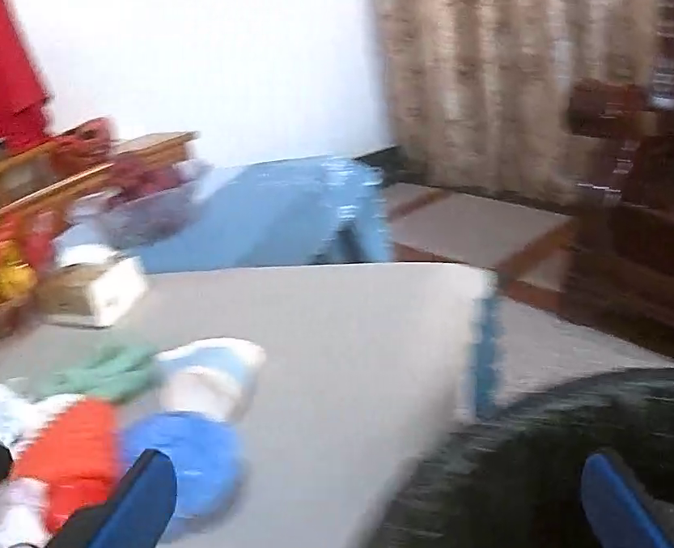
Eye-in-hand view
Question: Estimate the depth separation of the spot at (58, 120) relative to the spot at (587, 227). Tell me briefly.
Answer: About 0.523 m.

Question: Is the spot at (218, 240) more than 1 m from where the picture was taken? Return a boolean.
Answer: False

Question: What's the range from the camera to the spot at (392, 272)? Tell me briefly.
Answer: Approximately 0.523 m.

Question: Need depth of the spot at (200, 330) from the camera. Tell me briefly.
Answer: About 0.486 m from the camera.

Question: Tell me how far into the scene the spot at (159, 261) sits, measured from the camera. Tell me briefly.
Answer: Estimated at 0.693 m.

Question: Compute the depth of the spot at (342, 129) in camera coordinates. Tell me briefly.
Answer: 2.492 m or so.

